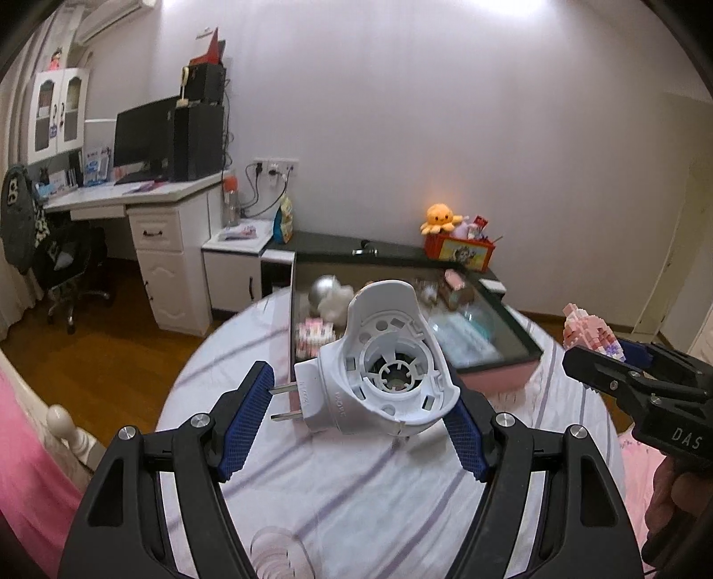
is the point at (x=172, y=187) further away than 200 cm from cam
no
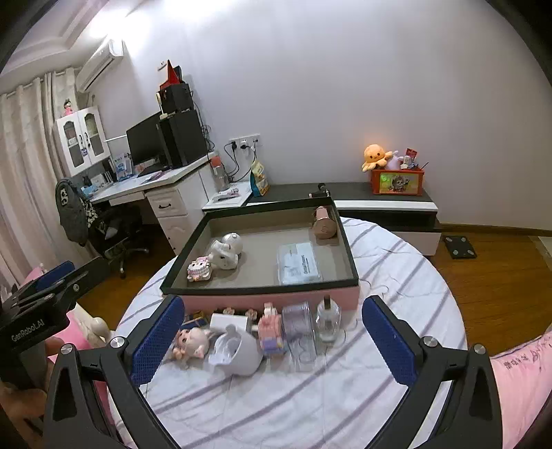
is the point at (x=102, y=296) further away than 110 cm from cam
yes
